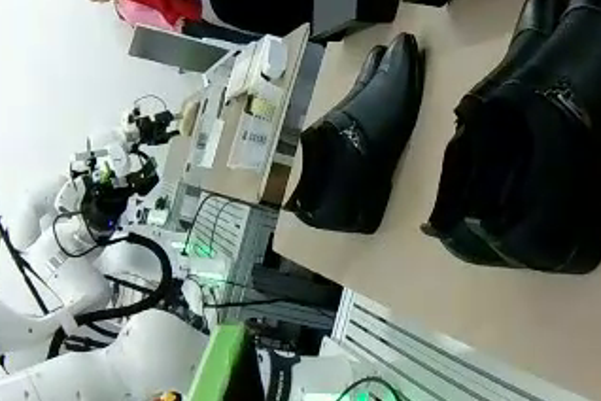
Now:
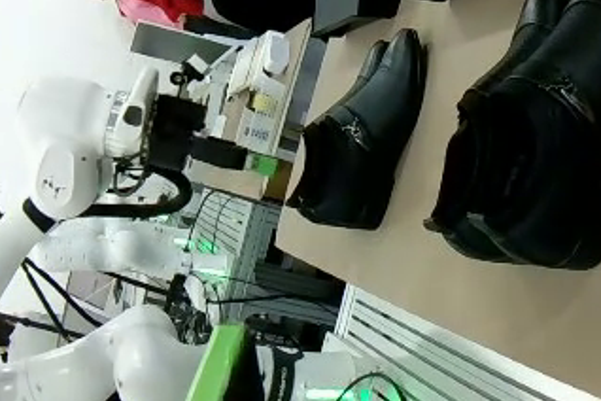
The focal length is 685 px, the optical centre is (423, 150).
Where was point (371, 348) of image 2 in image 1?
[368, 353]
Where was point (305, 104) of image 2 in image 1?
[302, 109]
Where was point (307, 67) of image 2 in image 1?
[305, 71]
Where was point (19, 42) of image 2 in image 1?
[18, 45]
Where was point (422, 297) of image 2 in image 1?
[419, 302]
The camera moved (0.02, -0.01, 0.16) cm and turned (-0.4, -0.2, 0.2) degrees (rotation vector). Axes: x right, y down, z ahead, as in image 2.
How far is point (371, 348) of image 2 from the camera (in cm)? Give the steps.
In image 1: (368, 353)
Lens distortion: too large to triangulate
Estimated depth ~ 107.9 cm
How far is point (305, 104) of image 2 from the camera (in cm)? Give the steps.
In image 1: (302, 109)
Lens distortion: small
With the camera's turn undone = (302, 109) rotated by (0.4, 0.2, -0.2) degrees = (304, 105)
Shift in x = 304 - 305 = -1 px, too small to triangulate
Estimated depth ~ 213.6 cm
